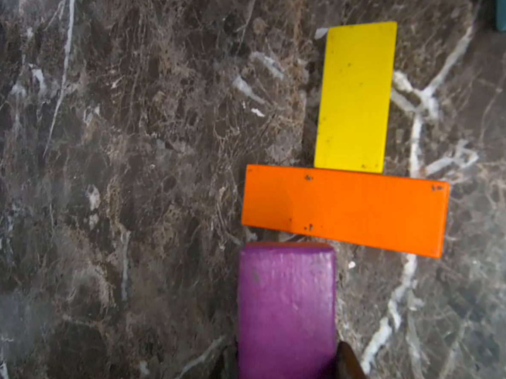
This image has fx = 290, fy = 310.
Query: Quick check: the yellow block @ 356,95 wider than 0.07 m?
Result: no
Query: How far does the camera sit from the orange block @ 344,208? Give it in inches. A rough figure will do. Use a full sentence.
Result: Relative to the camera, the orange block @ 344,208 sits at a depth of 5 in.
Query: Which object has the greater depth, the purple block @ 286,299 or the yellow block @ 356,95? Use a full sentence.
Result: Between the purple block @ 286,299 and the yellow block @ 356,95, the more distant from the lens is the yellow block.
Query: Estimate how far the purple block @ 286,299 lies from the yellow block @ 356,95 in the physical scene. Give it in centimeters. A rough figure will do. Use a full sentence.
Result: The distance from the yellow block @ 356,95 to the purple block @ 286,299 is 9 cm.
